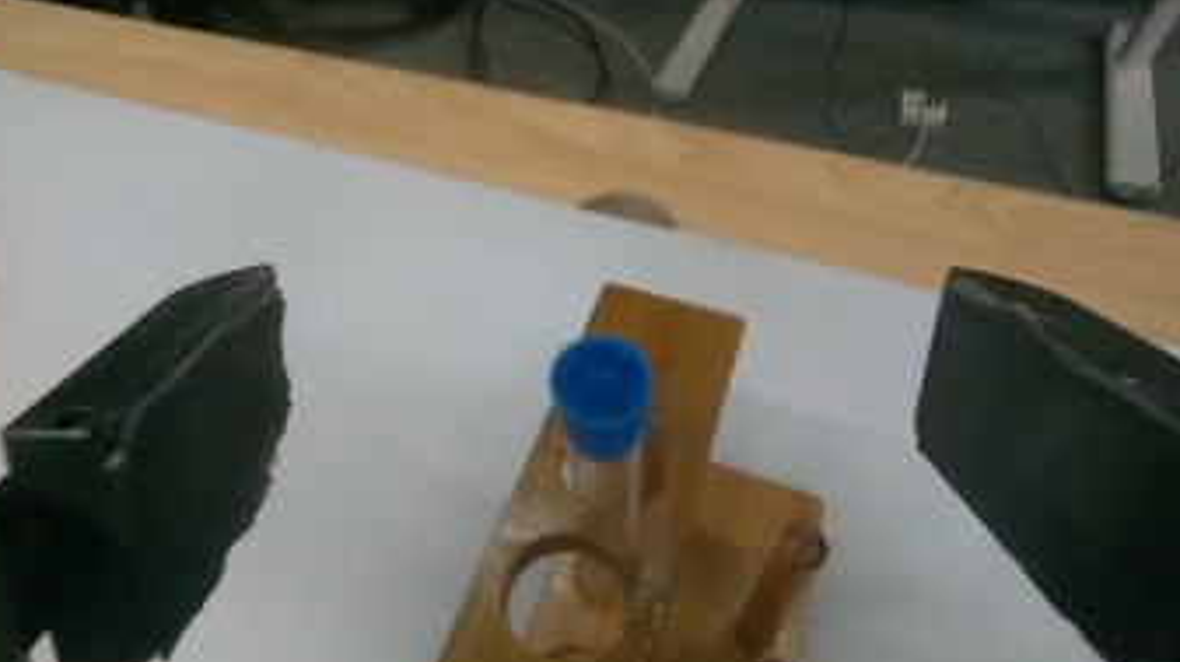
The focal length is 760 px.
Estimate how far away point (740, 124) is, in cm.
136.4
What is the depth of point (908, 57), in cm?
147.4
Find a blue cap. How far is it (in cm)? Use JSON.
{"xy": [600, 369], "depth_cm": 12.4}
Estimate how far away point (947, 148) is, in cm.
128.5
